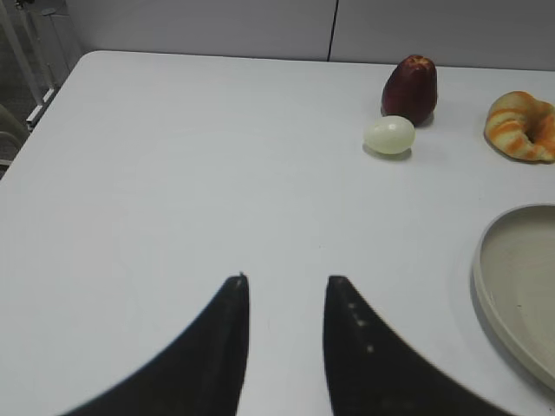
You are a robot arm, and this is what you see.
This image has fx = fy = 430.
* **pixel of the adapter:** not in the image
* **pixel of the plate:** (x=494, y=285)
